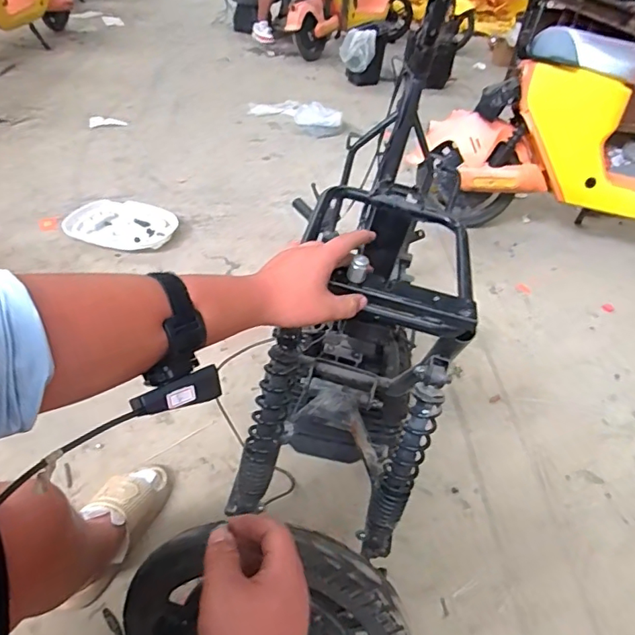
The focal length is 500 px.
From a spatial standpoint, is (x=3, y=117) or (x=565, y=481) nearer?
(x=565, y=481)

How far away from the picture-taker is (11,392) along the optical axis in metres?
0.298

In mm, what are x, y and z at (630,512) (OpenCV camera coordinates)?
(669, 417, 1058)

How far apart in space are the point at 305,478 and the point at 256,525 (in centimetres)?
69.3

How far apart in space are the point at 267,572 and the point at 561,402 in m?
1.155

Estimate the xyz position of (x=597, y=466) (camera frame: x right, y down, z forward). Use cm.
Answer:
(64.2, 34.1, 114.0)

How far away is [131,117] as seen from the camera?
2.454 m

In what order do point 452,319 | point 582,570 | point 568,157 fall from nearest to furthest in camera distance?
point 452,319, point 582,570, point 568,157

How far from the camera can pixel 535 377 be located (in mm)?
1363

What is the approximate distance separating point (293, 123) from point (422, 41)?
169.6 cm

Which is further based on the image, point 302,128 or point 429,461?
point 302,128

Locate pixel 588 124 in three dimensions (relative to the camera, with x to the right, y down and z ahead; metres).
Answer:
(0.903, -0.642, 1.681)

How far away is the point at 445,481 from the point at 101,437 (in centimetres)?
75.3

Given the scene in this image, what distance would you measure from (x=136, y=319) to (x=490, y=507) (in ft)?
3.057

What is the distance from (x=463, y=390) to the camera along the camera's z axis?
1315 mm

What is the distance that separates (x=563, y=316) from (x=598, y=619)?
37.07 inches

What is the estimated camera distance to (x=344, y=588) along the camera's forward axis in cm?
57.5

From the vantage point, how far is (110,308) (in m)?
0.356

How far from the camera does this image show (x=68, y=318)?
33.7 cm

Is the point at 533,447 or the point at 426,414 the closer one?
the point at 426,414

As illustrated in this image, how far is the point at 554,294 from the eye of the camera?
5.536ft

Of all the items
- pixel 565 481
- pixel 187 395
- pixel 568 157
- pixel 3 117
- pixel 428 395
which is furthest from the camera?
pixel 3 117

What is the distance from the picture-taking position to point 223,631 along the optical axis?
307mm
